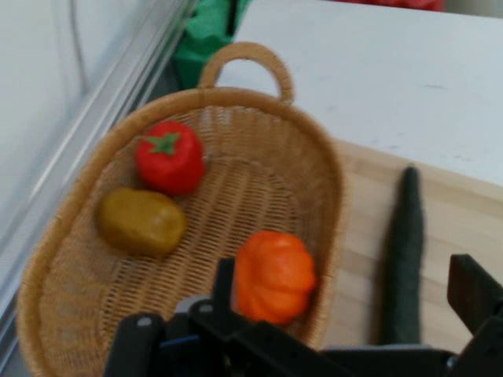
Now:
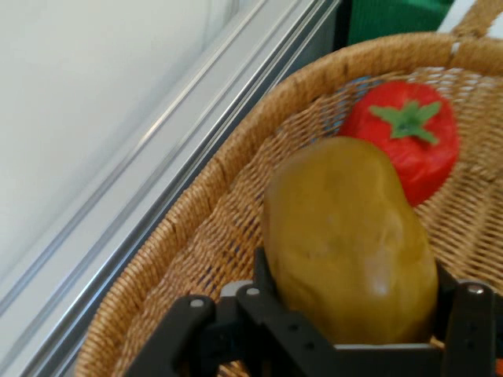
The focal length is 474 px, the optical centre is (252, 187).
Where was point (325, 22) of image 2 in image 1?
[156, 85]
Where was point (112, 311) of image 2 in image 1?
[32, 269]
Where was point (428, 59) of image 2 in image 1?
[190, 104]
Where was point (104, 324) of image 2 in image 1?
[29, 276]
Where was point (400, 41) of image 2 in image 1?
[171, 97]
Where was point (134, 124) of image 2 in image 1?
[28, 179]
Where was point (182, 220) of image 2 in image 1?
[63, 217]
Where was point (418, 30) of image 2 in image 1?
hidden
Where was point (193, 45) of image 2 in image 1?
[61, 119]
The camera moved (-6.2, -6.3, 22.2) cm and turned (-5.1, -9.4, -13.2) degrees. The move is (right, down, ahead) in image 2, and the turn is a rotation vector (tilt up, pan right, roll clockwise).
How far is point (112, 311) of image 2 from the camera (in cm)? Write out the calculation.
Match in image 1: (32, 269)
Lens distortion: small
With the camera's turn undone = (32, 269) rotated by (5.1, 9.4, 13.2) degrees = (114, 183)
Parallax in y = 183 − 311 = -128 px
Pixels from centre = 183 − 187 = -4 px
Depth = (focal length × move down − pixels from centre × move ahead) / parallax = (474 × (-6.3) − (-4) × 22.2) / (-128) = (-2986.2 − (-88.8)) / (-128) = -2897.4 / (-128) = 22.6 cm
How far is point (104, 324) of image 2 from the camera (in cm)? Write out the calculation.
Match in image 1: (29, 276)
Lens distortion: small
With the camera's turn undone = (29, 276) rotated by (5.1, 9.4, 13.2) degrees = (110, 188)
Parallax in y = 188 − 324 = -136 px
Pixels from centre = 188 − 187 = 1 px
Depth = (focal length × move down − pixels from centre × move ahead) / parallax = (474 × (-6.3) − 1 × 22.2) / (-136) = (-2986.2 − 22.2) / (-136) = -3008.4 / (-136) = 22.1 cm
